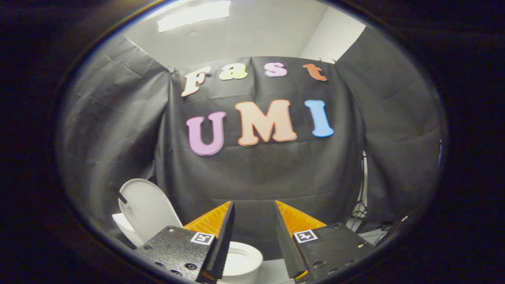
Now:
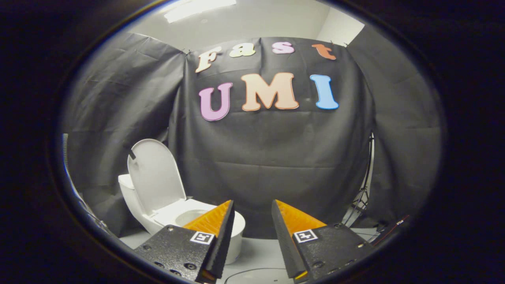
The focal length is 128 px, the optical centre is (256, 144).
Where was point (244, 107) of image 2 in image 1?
[241, 141]
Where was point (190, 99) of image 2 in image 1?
[177, 128]
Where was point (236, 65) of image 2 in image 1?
[228, 90]
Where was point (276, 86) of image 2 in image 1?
[273, 116]
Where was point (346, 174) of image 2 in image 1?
[345, 195]
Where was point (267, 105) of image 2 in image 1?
[265, 138]
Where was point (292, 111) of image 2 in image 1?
[290, 142]
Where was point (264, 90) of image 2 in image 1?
[260, 121]
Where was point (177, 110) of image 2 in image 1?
[163, 141]
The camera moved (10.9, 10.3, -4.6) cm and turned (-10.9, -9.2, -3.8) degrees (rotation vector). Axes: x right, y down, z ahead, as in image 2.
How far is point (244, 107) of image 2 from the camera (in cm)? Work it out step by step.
Same point in image 1: (241, 141)
Lens distortion: too large to triangulate
Depth by eye ≈ 81.4 cm
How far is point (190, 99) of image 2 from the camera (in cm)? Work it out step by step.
Same point in image 1: (177, 128)
Lens distortion: too large to triangulate
Depth by eye ≈ 91.5 cm
